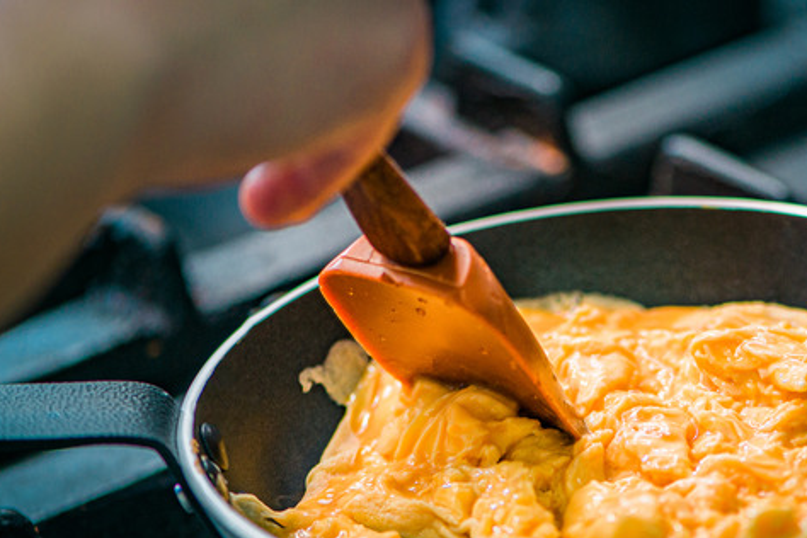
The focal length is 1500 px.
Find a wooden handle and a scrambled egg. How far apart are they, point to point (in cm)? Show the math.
Wooden handle: at (395, 217), depth ≈ 32.1 cm
Scrambled egg: at (649, 450), depth ≈ 33.9 cm
Offset in the image plane ≈ 7.5 cm
Depth offset = 33.9 − 32.1 = 1.8 cm
Total distance = √(offset in the image plane² + depth offset²) = √(7.5² + 1.8²) = 7.7 cm
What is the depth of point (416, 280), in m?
0.328
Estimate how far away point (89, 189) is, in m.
0.257
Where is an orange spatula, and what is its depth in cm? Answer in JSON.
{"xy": [433, 302], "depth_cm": 32.8}
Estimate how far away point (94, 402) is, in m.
0.322
